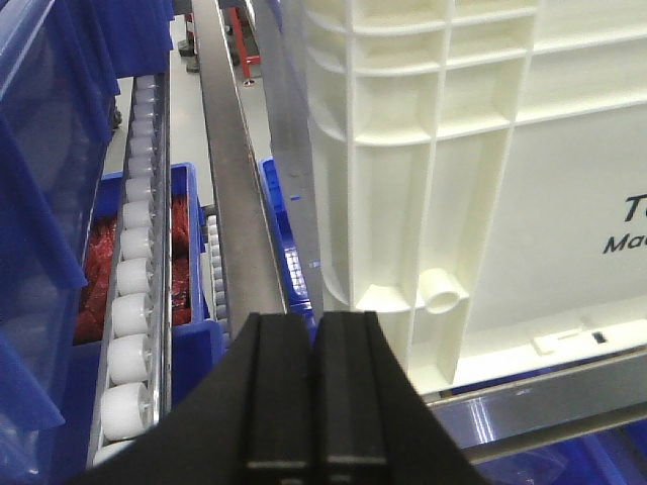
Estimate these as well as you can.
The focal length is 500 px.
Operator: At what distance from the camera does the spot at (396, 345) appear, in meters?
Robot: Around 0.242 meters.
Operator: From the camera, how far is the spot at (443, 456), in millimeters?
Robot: Around 72 millimeters.
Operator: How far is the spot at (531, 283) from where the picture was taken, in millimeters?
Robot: Around 249 millimeters.
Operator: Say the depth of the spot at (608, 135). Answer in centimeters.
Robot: Around 19.2 centimeters.
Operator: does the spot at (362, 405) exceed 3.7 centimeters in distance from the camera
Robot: Yes.
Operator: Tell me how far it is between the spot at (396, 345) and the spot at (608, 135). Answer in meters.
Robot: Around 0.127 meters.
